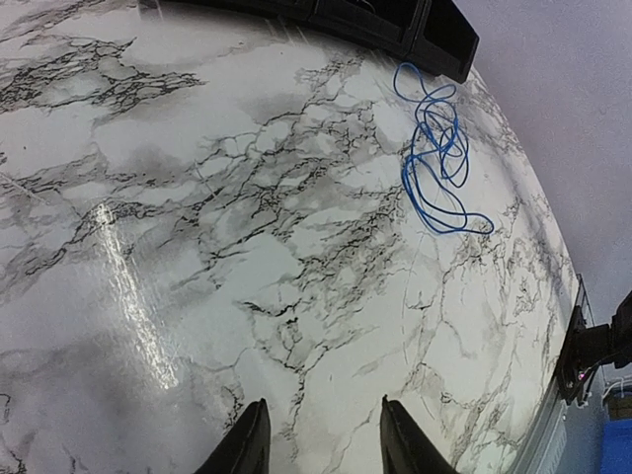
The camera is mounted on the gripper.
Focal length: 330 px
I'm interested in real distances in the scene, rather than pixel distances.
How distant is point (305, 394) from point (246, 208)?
9.9 centimetres
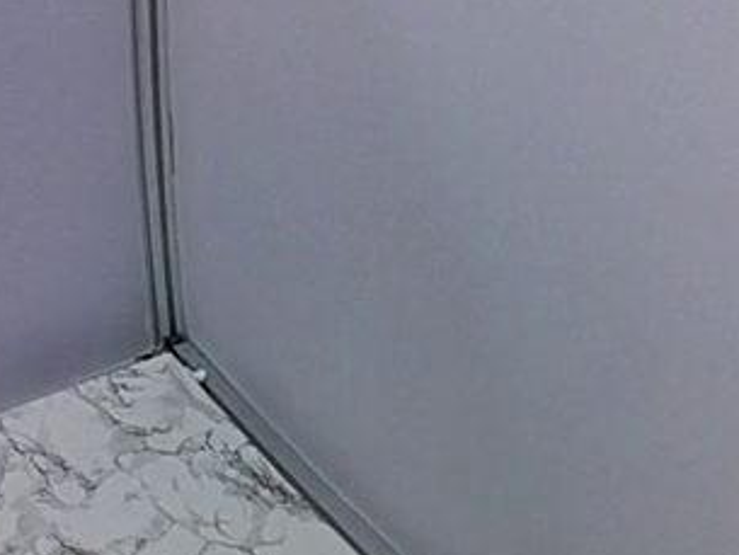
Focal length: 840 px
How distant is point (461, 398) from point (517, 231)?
13.8 centimetres
